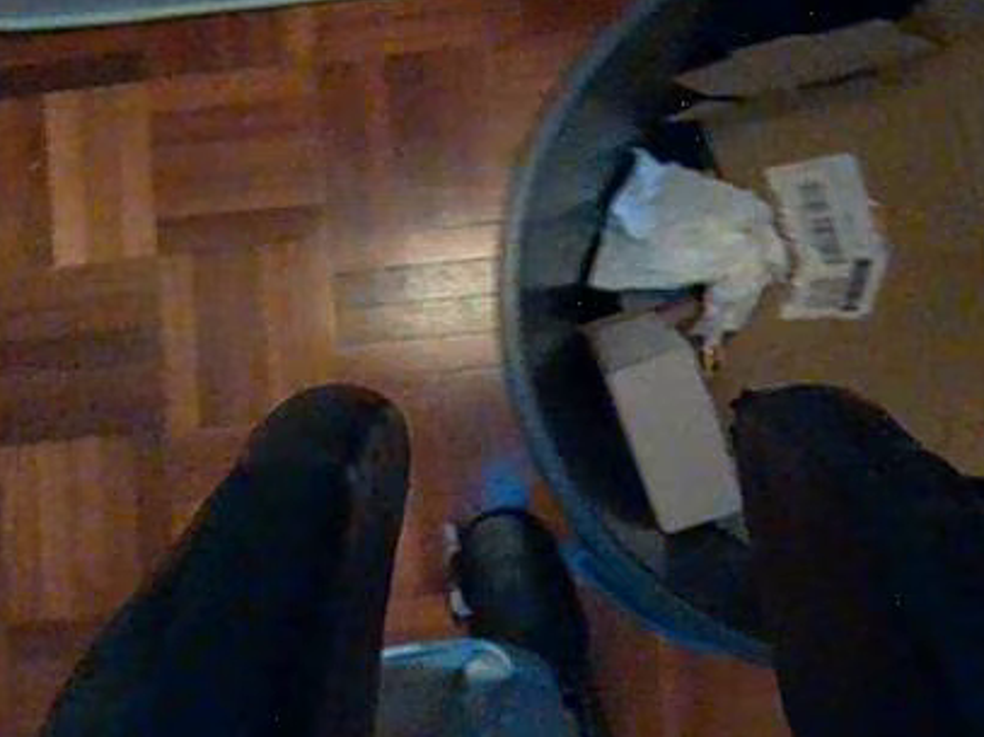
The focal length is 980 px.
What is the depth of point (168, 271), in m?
0.67
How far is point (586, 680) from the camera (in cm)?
63.3
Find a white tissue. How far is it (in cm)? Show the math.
Position in the image: (680, 228)
Endpoints: (607, 214), (766, 283)
Apparent size = √((766 - 607)² + (283 - 214)²) = 173 px
Real size ≈ 8.5 cm
Depth = focal length · real size / apparent size = 980 · 8.5 / 173 = 48.2 cm
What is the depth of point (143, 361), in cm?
66.9
